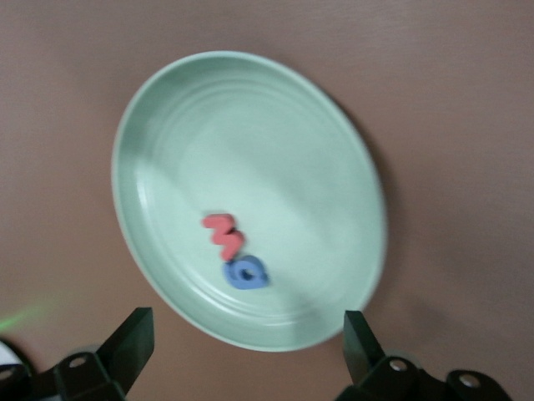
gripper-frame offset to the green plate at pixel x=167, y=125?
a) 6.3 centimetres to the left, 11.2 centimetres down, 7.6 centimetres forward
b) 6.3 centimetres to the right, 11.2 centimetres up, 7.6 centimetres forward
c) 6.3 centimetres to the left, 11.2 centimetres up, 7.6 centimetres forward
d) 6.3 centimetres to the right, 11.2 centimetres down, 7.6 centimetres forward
c
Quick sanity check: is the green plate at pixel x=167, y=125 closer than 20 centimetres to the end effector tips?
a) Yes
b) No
a
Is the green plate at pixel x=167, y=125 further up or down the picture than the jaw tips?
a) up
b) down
a
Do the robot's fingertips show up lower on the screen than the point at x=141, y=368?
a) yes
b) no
b
